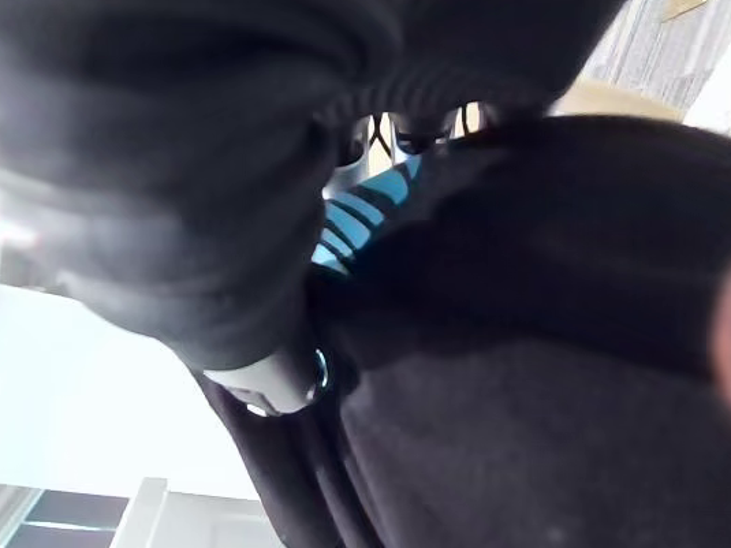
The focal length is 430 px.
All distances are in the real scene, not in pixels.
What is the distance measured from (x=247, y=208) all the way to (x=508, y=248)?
62mm

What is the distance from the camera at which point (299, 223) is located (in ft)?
0.236

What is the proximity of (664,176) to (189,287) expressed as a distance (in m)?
0.103

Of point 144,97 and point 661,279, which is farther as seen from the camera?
point 661,279

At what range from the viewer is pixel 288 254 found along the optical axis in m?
0.074

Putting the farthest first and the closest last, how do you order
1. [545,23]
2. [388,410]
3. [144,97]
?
[388,410], [545,23], [144,97]

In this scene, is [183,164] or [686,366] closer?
[183,164]

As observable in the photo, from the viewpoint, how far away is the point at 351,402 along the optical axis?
9.8 cm

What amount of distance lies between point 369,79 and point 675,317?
0.076 metres

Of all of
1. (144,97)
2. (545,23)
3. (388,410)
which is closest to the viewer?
(144,97)

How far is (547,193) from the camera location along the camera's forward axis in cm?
10.4

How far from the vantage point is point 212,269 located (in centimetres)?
6.4

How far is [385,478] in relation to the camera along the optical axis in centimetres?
9.3

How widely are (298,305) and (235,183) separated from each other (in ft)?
0.114

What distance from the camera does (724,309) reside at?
0.089 m

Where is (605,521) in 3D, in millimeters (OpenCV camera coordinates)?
(42, 43, 76)

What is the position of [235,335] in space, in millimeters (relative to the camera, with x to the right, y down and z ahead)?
(-24, 11, 77)

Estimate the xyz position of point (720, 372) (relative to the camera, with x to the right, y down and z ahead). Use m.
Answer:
(0.067, 0.019, 0.086)

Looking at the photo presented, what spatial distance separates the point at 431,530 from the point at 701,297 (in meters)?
0.072

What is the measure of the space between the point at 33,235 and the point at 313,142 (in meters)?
0.043

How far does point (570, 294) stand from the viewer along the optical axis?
0.095 m

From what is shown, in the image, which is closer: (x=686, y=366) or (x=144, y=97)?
(x=144, y=97)

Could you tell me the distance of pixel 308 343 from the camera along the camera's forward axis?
9.6 centimetres
